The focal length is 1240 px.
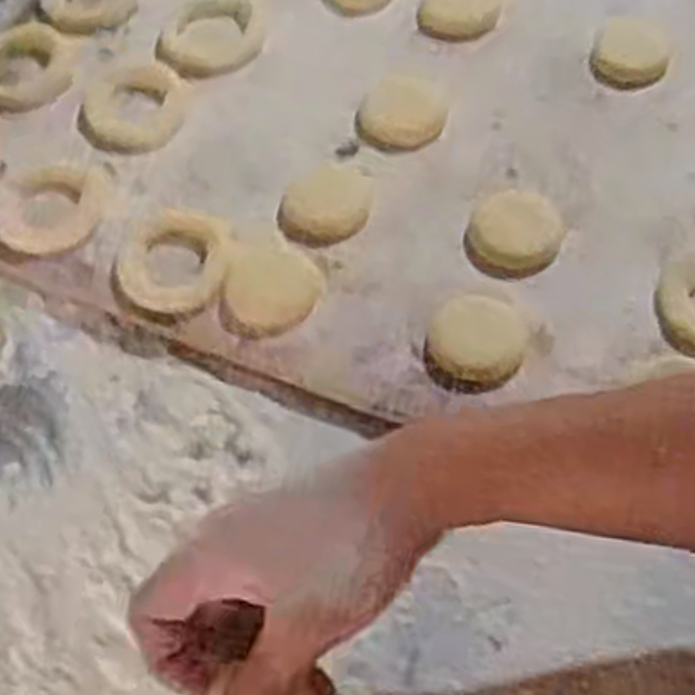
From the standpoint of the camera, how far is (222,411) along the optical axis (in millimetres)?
630

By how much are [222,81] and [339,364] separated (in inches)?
8.50

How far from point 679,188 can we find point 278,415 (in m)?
0.265

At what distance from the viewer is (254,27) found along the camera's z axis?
766 millimetres

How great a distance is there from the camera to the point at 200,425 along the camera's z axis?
24.72 inches

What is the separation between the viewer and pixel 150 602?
0.491 metres

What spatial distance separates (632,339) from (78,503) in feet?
0.934

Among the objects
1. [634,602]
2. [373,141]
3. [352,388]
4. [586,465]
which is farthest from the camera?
[373,141]

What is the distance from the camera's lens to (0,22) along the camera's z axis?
785mm

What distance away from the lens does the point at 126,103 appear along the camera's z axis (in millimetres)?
735

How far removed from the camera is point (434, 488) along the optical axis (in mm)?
474

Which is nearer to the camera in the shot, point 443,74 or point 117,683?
point 117,683

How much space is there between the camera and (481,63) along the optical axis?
29.13 inches

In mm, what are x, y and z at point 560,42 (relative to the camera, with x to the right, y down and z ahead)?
(131, -187, 743)

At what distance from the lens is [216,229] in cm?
68.7

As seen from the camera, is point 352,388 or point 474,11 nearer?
point 352,388

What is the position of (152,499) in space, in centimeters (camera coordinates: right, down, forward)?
(-9.2, 7.1, 60.9)

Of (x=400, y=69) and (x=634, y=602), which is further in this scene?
(x=400, y=69)

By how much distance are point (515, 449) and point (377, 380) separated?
157 millimetres

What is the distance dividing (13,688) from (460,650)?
7.52 inches

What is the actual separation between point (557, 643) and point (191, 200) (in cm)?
31.4

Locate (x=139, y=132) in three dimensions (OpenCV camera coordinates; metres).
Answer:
(-0.121, -0.125, 0.724)

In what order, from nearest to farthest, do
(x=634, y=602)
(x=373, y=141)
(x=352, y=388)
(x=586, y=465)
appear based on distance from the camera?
(x=586, y=465) → (x=634, y=602) → (x=352, y=388) → (x=373, y=141)
